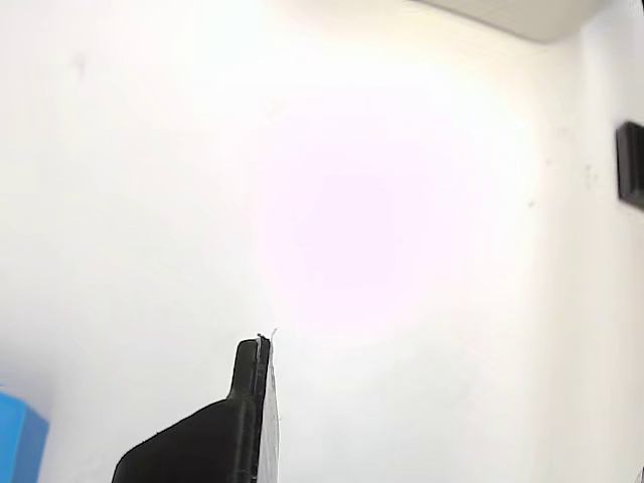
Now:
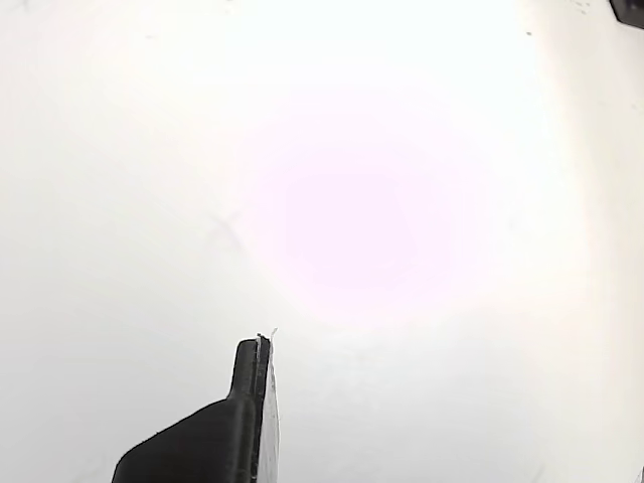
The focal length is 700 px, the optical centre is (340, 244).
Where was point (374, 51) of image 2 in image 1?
[408, 191]
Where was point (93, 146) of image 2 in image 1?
[139, 235]
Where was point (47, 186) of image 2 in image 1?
[93, 264]
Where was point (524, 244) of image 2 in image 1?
[498, 396]
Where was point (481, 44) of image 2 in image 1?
[506, 198]
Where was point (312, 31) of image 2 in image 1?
[356, 160]
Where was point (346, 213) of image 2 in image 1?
[351, 345]
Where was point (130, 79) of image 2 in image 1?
[182, 175]
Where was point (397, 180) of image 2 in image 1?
[402, 322]
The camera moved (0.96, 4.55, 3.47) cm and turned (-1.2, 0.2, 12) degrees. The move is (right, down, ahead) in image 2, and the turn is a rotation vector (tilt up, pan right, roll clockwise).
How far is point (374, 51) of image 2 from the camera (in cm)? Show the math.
Match in image 1: (408, 191)
Lens distortion: too large to triangulate
Depth by eye ≈ 28.6 cm
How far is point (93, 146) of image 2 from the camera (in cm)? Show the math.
Match in image 1: (139, 235)
Lens distortion: too large to triangulate
Depth by eye ≈ 24.7 cm
